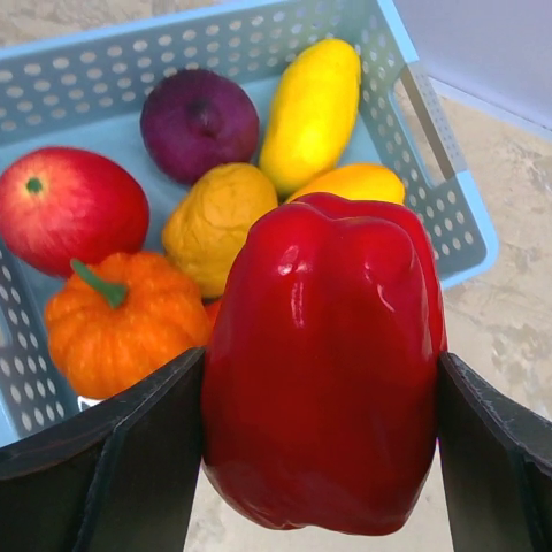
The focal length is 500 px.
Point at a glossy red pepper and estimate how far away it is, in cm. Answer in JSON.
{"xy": [321, 357], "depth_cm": 11.7}
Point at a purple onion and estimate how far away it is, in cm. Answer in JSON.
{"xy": [198, 123], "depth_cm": 30.5}
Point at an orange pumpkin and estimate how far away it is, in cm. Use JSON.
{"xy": [125, 328], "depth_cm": 24.8}
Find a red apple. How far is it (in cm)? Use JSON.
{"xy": [68, 207], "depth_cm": 26.0}
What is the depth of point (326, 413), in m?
0.119
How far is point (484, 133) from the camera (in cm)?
43.2
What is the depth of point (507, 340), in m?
0.405
